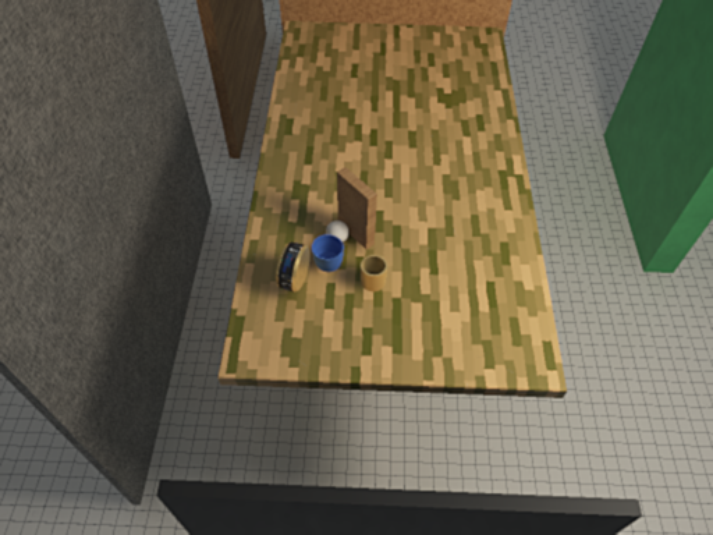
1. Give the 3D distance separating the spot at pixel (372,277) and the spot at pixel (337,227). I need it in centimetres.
13
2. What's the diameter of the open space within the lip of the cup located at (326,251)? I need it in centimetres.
5
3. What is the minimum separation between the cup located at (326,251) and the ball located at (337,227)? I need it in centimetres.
1
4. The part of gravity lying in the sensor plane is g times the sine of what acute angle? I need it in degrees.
36
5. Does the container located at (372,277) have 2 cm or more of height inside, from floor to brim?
yes
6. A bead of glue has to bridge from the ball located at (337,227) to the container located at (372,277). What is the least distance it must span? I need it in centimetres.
8
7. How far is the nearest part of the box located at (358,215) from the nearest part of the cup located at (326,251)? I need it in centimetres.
4
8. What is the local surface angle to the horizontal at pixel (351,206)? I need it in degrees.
90
